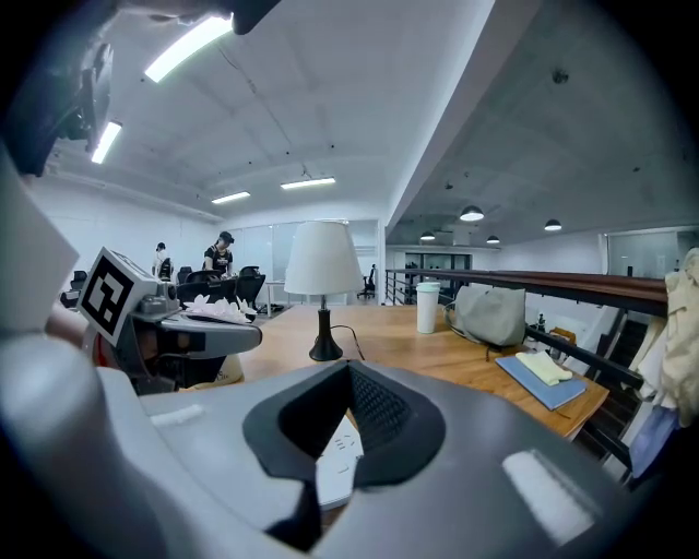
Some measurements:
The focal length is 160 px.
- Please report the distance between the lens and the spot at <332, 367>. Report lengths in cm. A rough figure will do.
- 10 cm
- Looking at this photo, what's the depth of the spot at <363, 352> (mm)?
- 469 mm
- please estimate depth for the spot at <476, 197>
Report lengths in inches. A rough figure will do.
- 143 in
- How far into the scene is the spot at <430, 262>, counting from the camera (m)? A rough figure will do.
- 5.67 m
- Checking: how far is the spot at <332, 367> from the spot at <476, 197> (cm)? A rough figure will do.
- 551 cm
